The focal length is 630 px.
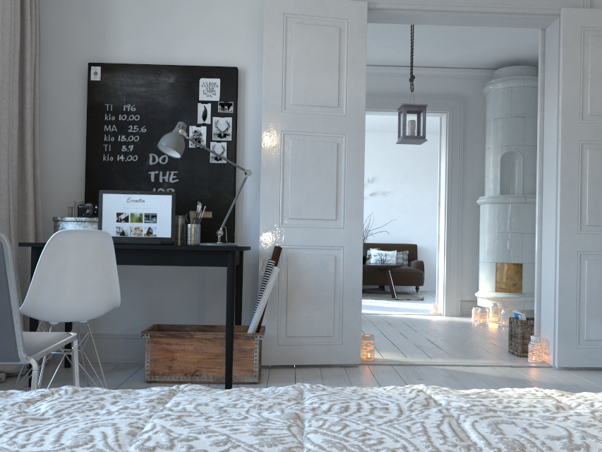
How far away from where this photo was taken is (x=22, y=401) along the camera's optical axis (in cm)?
67

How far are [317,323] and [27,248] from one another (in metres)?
1.80

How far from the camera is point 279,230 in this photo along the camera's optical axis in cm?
392

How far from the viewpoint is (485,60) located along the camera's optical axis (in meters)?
6.78

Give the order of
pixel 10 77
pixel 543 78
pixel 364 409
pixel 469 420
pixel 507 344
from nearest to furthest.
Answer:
pixel 469 420 < pixel 364 409 < pixel 10 77 < pixel 543 78 < pixel 507 344

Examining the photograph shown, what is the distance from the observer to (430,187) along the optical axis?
11147mm

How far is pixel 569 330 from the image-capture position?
3997 mm

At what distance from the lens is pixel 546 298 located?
4210 millimetres

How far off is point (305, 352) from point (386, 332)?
1882 mm

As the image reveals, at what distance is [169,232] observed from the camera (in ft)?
12.1

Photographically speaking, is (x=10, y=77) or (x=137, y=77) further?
(x=137, y=77)

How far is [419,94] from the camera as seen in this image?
23.5 feet

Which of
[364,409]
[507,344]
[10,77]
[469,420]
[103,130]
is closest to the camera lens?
[469,420]

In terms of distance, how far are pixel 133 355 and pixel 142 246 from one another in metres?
1.06

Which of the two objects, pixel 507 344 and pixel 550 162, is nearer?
pixel 550 162

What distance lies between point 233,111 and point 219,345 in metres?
1.51

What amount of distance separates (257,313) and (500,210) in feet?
12.7

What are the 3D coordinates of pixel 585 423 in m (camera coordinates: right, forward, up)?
(0.27, 0.58, -0.18)

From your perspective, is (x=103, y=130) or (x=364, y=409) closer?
(x=364, y=409)

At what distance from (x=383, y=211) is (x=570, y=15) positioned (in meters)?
7.15

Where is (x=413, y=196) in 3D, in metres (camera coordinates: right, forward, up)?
(2.01, 11.14, 0.52)

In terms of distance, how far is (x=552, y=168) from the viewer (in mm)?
4179

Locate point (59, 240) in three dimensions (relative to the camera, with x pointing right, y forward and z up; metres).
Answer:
(-1.04, 2.72, -0.06)
